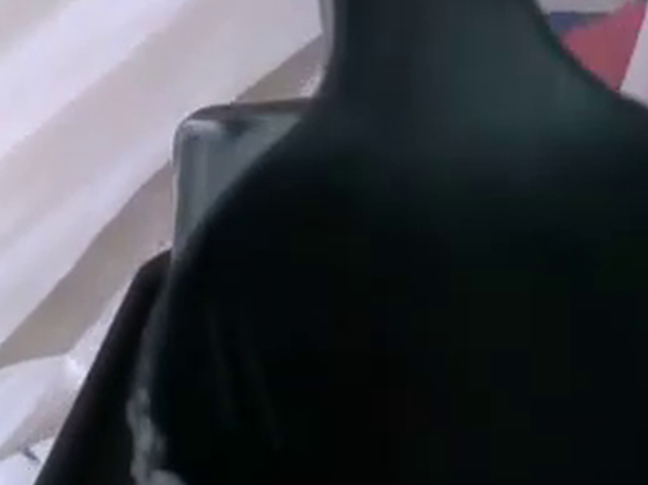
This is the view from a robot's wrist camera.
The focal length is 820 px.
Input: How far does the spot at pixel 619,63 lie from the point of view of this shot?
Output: 9.0 in
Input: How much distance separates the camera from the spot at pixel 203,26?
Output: 9.2 in
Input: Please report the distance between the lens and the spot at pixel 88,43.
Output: 8.5 in
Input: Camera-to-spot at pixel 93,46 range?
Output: 8.6 in
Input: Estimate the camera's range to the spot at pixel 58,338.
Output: 8.6 in
